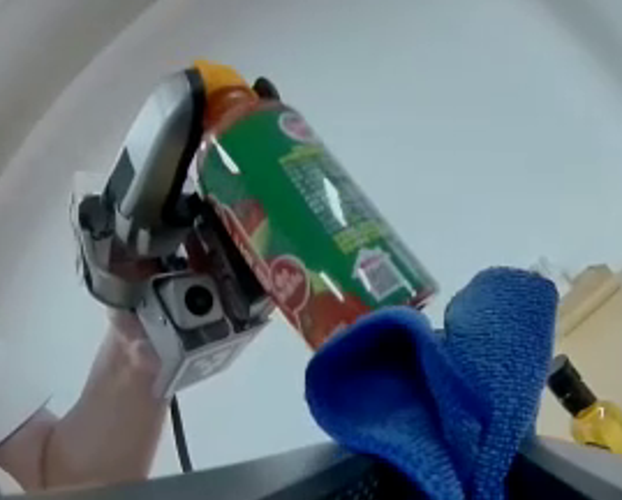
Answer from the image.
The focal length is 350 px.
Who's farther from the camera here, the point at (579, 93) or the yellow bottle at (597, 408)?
point at (579, 93)
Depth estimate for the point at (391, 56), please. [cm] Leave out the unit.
109.4
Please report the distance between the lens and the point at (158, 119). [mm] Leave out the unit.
158
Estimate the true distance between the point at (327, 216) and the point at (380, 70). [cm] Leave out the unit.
115.8
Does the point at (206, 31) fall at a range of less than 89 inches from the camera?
Yes
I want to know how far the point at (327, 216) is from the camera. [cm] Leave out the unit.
12.0
